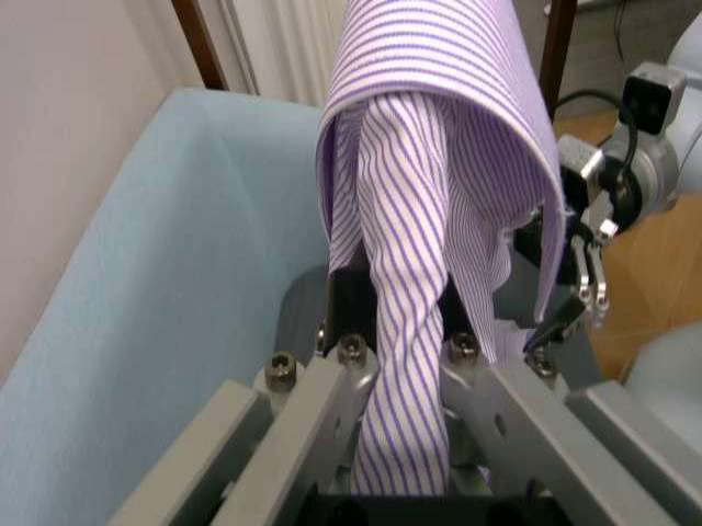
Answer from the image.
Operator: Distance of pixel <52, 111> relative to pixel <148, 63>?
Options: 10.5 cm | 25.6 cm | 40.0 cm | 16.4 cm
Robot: 25.6 cm
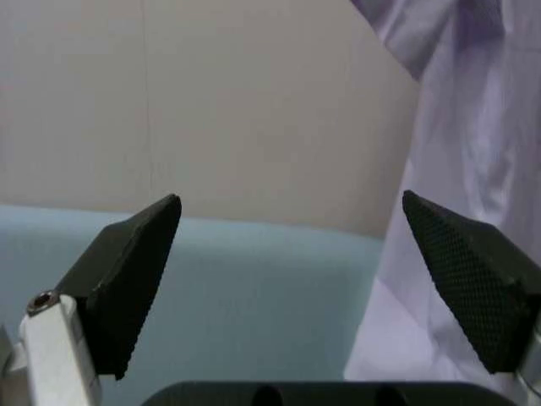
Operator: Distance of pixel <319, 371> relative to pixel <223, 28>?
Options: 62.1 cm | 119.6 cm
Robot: 62.1 cm
